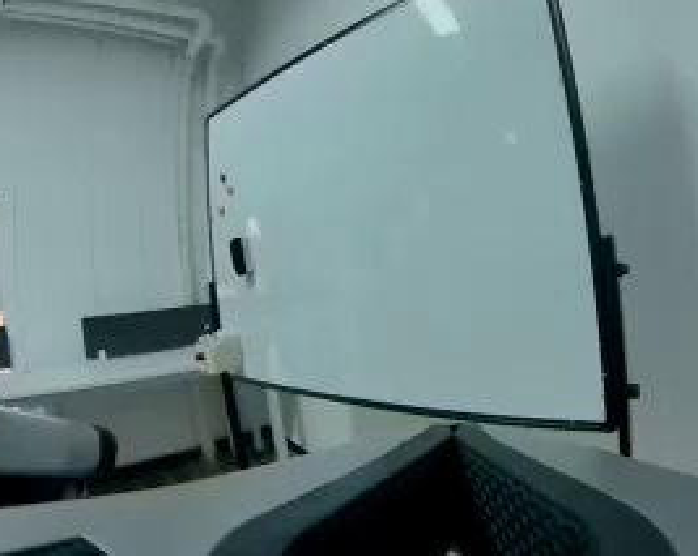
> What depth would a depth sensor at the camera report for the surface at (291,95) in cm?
101.7 centimetres
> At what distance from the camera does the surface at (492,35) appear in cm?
60.6 centimetres
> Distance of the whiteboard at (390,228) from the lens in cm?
82.0 centimetres
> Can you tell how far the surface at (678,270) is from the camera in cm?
61.9 centimetres
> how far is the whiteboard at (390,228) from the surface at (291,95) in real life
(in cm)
49.7 centimetres
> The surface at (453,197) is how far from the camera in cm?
70.6 centimetres
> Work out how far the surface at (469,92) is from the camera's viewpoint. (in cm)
65.6 centimetres
